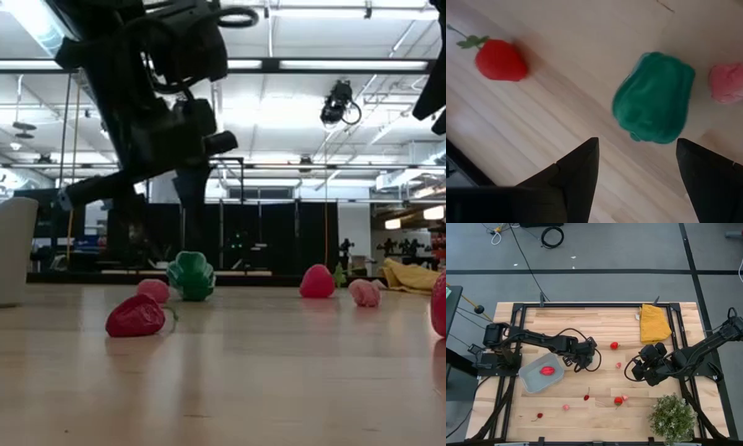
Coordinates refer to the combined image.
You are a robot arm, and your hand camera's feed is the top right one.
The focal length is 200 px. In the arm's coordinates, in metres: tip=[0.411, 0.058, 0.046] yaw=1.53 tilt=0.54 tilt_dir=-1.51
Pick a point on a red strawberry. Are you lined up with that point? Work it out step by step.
Red strawberry: at (501, 60)
Where the gripper would land: (644, 144)
Offset right in the image ~ -0.151 m
Offset up in the image ~ 0.035 m
Image right, in the arm's axes = (cos(yaw), sin(yaw)) = (cos(1.53), sin(1.53)) = (0.041, 0.999)
Image up, in the arm's axes = (-sin(yaw), cos(yaw)) = (-0.999, 0.041)
Move = offset right * image right + offset up * image up = -0.151 * (0.041, 0.999) + 0.035 * (-0.999, 0.041) = (-0.041, -0.149) m
Target = tip + move = (0.411, 0.058) + (-0.041, -0.149) = (0.370, -0.091) m
Distance to move = sqrt((-0.041)**2 + (-0.149)**2) = 0.155 m
Lined up (within 0.02 m)? 0.155 >= 0.02, so no
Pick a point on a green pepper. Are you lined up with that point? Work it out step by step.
Green pepper: at (655, 96)
Where the gripper would land: (644, 144)
Offset right in the image ~ 0.003 m
Offset up in the image ~ 0.027 m
Image right, in the arm's axes = (cos(yaw), sin(yaw)) = (cos(1.53), sin(1.53)) = (0.041, 0.999)
Image up, in the arm's axes = (-sin(yaw), cos(yaw)) = (-0.999, 0.041)
Move = offset right * image right + offset up * image up = 0.003 * (0.041, 0.999) + 0.027 * (-0.999, 0.041) = (-0.027, 0.004) m
Target = tip + move = (0.411, 0.058) + (-0.027, 0.004) = (0.384, 0.062) m
Distance to move = sqrt((-0.027)**2 + 0.004**2) = 0.027 m
Lined up (within 0.02 m)? 0.027 >= 0.02, so no
